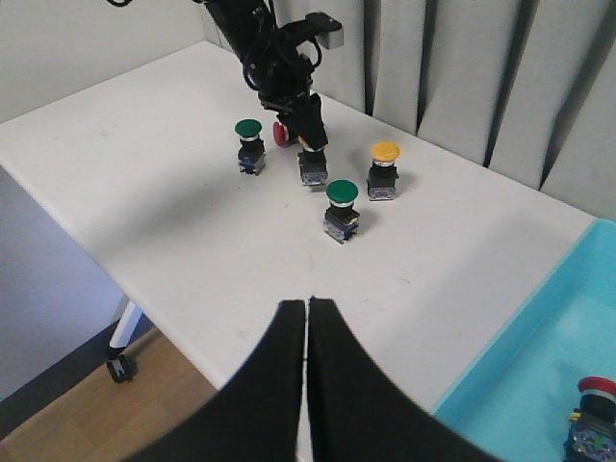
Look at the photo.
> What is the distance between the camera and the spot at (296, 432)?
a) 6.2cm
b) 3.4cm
a
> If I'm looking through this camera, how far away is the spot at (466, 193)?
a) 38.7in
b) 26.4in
b
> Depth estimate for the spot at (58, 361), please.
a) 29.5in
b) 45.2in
b
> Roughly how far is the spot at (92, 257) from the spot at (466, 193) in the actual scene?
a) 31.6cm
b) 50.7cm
b
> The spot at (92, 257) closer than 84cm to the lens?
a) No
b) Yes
b
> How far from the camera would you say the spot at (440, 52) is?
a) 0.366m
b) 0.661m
b
